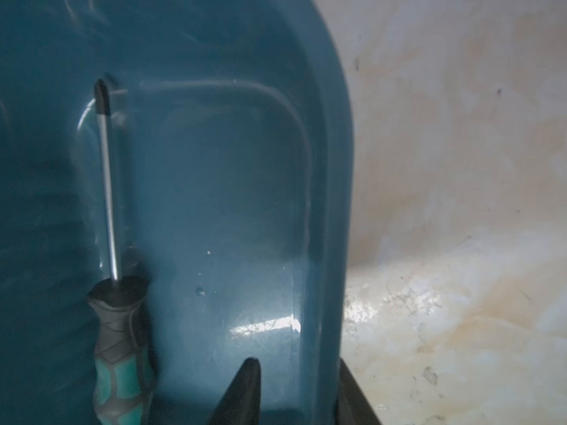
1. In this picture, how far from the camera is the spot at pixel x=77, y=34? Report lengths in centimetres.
Roughly 10.9 cm from the viewpoint.
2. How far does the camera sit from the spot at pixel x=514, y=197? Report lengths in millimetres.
102 mm or so.
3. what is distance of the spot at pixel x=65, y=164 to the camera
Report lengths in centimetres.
Depth: 13.5 cm.
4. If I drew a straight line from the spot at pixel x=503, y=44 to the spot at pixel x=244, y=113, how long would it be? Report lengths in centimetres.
Just about 10.9 cm.
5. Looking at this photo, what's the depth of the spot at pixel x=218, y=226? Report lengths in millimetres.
The spot at pixel x=218, y=226 sits about 133 mm away.
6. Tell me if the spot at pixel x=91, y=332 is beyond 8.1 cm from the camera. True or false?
True.
